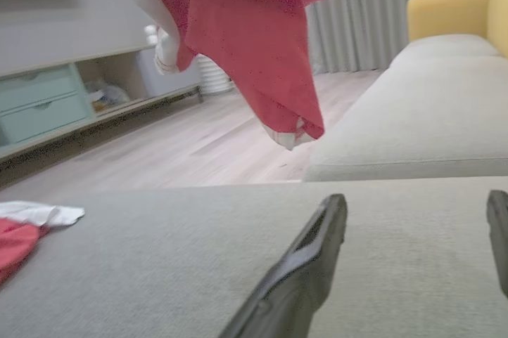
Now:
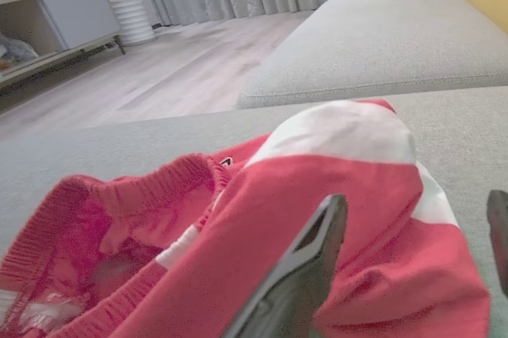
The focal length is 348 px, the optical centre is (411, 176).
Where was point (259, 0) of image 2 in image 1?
[324, 60]
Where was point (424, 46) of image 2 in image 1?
[487, 124]
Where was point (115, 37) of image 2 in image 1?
[196, 88]
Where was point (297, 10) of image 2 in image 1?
[357, 70]
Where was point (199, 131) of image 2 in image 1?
[277, 209]
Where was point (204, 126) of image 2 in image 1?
[281, 202]
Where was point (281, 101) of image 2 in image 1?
[347, 171]
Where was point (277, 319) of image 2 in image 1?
on the gripper
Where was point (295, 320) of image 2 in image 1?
on the gripper
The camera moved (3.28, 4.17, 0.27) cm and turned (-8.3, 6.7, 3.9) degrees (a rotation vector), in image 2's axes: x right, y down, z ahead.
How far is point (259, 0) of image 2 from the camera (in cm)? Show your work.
In image 1: (324, 60)
Lens distortion: small
Without the rotation = (324, 60) rotated by (8.3, -6.7, -3.9) degrees = (262, 3)
Shift in x = 262 − 259 = 3 px, too small to triangulate
Depth ≈ 333.9 cm
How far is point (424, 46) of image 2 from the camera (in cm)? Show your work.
In image 1: (487, 124)
Lens distortion: small
Without the rotation = (487, 124) rotated by (8.3, -6.7, -3.9) degrees = (442, 69)
Shift in y = 69 − 46 = 23 px
Pixels from centre = 69 − 176 = -107 px
Depth = (focal length × move down − pixels from centre × move ahead) / shift = (348 × 4.17 − (-107) × 0.27) / 23 = (1451.16 − (-28.89)) / 23 = 1480.05 / 23 = 64.3 cm
